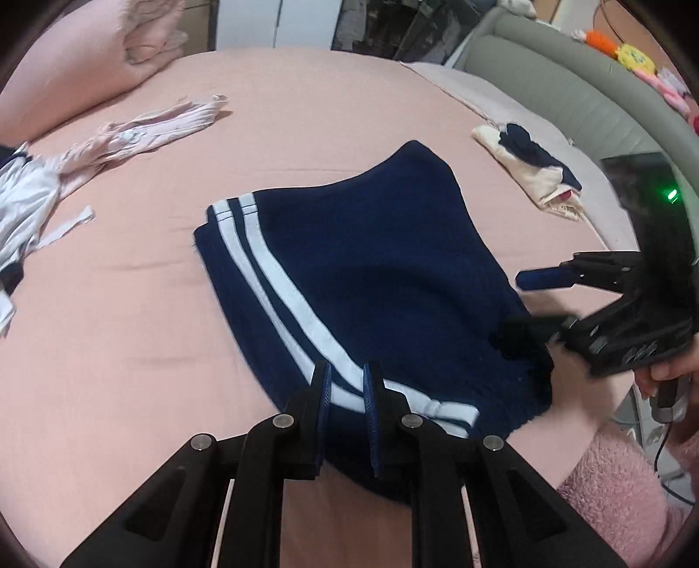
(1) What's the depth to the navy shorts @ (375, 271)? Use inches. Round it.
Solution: ~7 inches
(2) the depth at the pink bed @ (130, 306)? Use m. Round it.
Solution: ~0.15 meters
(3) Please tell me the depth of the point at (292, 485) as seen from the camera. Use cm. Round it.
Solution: ~12 centimeters
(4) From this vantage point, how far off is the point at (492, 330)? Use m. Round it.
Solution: ~0.17 meters
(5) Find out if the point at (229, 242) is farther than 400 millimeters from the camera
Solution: no
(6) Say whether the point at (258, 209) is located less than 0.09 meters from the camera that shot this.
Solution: no
